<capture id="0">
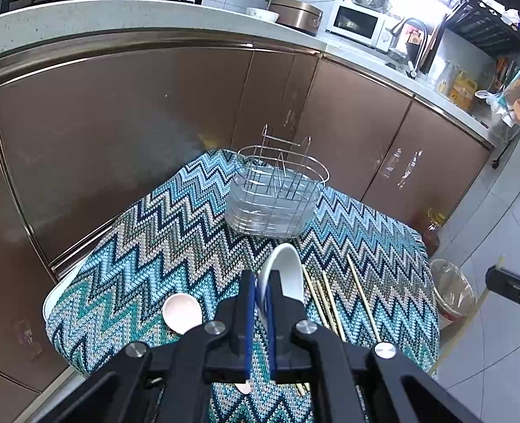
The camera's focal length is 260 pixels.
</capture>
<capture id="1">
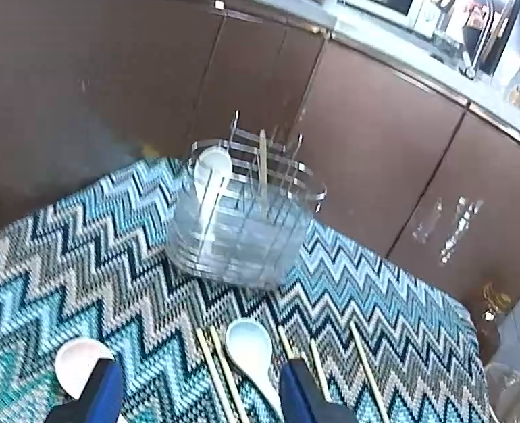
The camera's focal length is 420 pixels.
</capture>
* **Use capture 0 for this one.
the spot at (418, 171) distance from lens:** 1.022 metres
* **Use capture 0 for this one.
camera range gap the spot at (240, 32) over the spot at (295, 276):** 0.316 metres
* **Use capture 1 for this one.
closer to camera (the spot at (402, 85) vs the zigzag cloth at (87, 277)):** The zigzag cloth at (87, 277)
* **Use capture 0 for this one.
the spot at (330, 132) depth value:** 1.158 metres
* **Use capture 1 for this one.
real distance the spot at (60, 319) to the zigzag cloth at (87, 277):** 0.063 metres
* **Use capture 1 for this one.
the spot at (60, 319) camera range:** 0.330 metres
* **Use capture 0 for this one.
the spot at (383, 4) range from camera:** 1.058 metres
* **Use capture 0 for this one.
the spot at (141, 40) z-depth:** 0.279 metres
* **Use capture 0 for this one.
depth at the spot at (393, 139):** 1.019 metres
